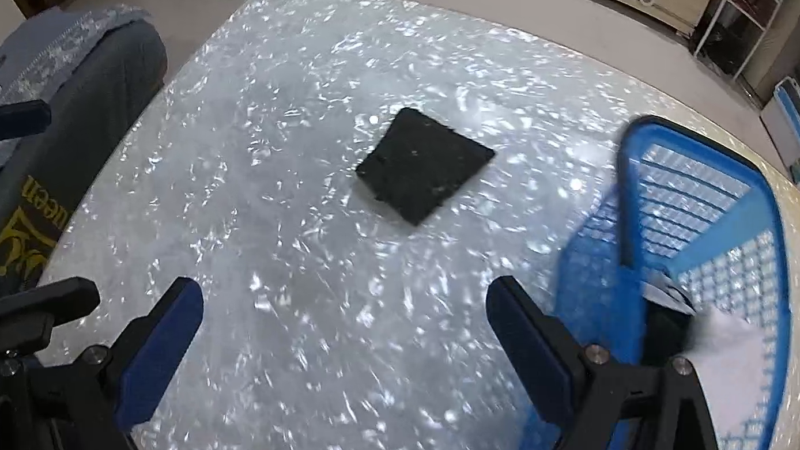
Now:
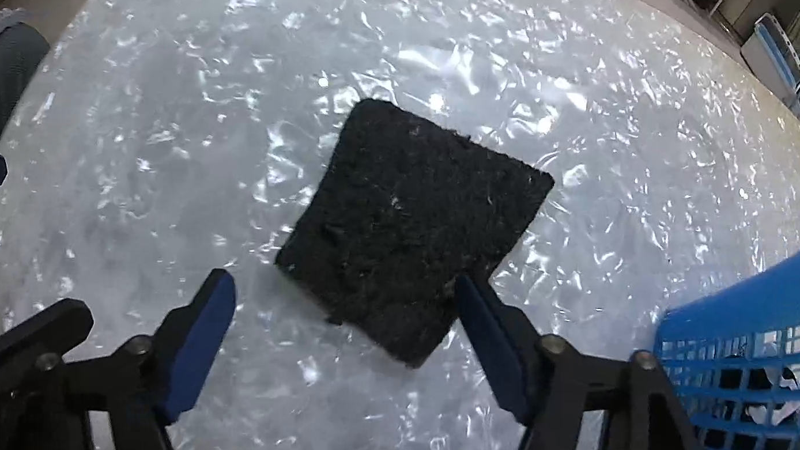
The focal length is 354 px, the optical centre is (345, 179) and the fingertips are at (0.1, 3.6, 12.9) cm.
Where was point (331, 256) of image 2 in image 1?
[381, 169]
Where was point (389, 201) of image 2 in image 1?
[411, 151]
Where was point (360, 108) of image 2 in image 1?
[403, 111]
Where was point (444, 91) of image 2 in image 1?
[448, 109]
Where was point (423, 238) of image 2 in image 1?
[426, 168]
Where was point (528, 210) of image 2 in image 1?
[479, 163]
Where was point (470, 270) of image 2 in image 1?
[446, 185]
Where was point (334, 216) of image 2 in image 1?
[384, 153]
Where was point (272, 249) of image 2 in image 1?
[353, 169]
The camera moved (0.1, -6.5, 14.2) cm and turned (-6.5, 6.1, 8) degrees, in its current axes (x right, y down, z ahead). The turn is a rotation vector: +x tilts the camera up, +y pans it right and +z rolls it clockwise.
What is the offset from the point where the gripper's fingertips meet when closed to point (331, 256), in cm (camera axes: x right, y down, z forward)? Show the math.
Match in image 1: (381, 169)
Lens distortion: small
Corrected for the turn = (381, 169) rotated by (6.5, -6.1, -8) degrees = (339, 126)
Disparity in y = 126 - 256 = -130 px
Pixels from centre = 126 - 179 = -53 px
Depth = (focal length × move down - pixels from centre × move ahead) / disparity = (354 × (-6.5) - (-53) × 14.2) / (-130) = (-2301 - (-752.6)) / (-130) = -1548.4 / (-130) = 11.9 cm
Right of the camera = (x - centre x) × depth / focal length = (331 - 345) × 11.9 / 354 = -0.5 cm
Down from the camera = (y - centre y) × depth / focal length = (256 - 179) × 11.9 / 354 = 2.6 cm
Offset = (right, down, depth) - fingertips = (-0.5, 2.6, 11.9) - (0.1, 3.6, 12.9) = (-0.6, -1.0, -1.0) cm
If I closed now, would that point be between the fingertips? maybe
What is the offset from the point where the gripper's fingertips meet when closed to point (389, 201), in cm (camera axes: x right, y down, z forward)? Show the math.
Match in image 1: (411, 151)
Lens distortion: small
Corrected for the turn = (411, 151) rotated by (6.5, -6.1, -8) degrees = (366, 104)
Disparity in y = 104 - 201 = -97 px
Pixels from centre = 104 - 179 = -75 px
Depth = (focal length × move down - pixels from centre × move ahead) / disparity = (354 × (-6.5) - (-75) × 14.2) / (-97) = (-2301 - (-1065)) / (-97) = -1236 / (-97) = 12.7 cm
Right of the camera = (x - centre x) × depth / focal length = (389 - 345) × 12.7 / 354 = 1.6 cm
Down from the camera = (y - centre y) × depth / focal length = (201 - 179) × 12.7 / 354 = 0.8 cm
Offset = (right, down, depth) - fingertips = (1.6, 0.8, 12.7) - (0.1, 3.6, 12.9) = (1.5, -2.8, -0.2) cm
If I closed now, would that point be between the fingertips? no
